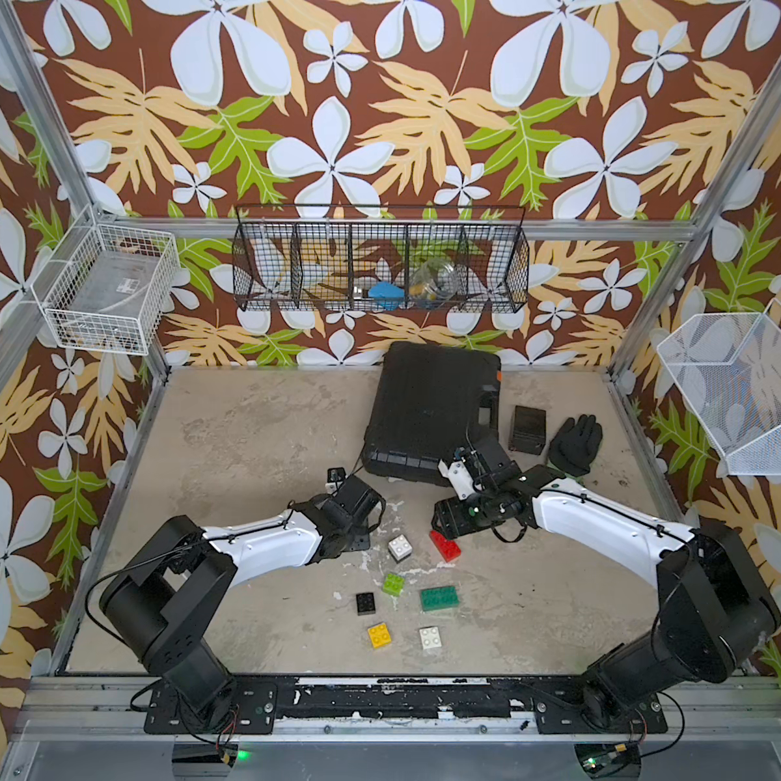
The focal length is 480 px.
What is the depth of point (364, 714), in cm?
76.0
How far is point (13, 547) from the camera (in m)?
0.738
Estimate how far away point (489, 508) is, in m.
0.733
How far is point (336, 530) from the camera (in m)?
0.666
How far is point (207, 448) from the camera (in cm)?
107.9
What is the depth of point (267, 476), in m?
1.034
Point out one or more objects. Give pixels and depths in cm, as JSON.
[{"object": "dark green lego brick", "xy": [437, 597], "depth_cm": 85.5}, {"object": "black lego brick", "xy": [365, 601], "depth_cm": 84.4}, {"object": "black work glove", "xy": [572, 450], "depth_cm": 105.7}, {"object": "white mesh basket", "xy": [741, 377], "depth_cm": 84.9}, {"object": "white wire basket", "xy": [110, 289], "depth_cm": 87.3}, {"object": "black plastic tool case", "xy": [433, 403], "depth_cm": 106.6}]
